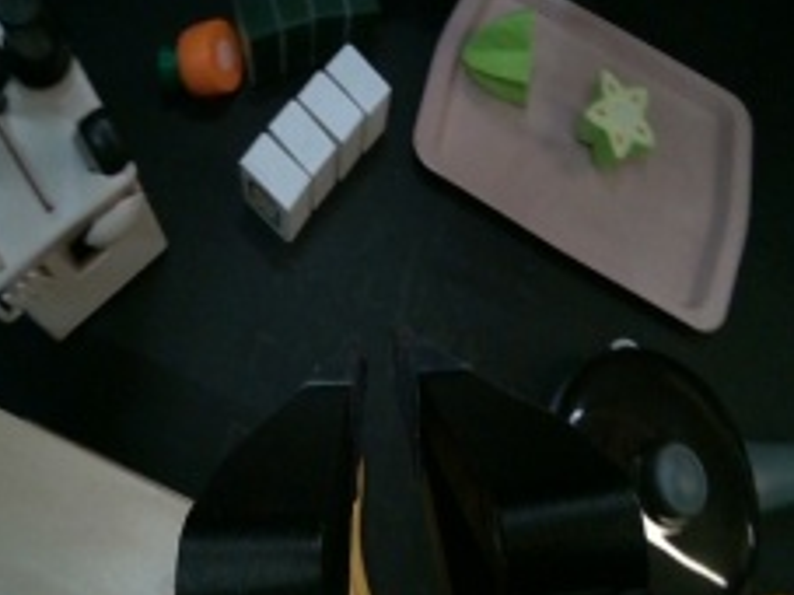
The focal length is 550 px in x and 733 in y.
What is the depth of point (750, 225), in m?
0.357
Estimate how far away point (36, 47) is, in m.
0.181
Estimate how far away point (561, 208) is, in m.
0.345
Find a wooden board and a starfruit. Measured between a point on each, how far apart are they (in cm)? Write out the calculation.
Wooden board: at (61, 575), depth: about 17.7 cm
Starfruit: at (617, 120), depth: about 33.1 cm
Offset in the image plane: about 28.9 cm
Depth offset = 33.1 - 17.7 = 15.4 cm
Straight-line distance = sqrt(offset in the image plane^2 + depth offset^2) = sqrt(28.9^2 + 15.4^2) = 32.7 cm
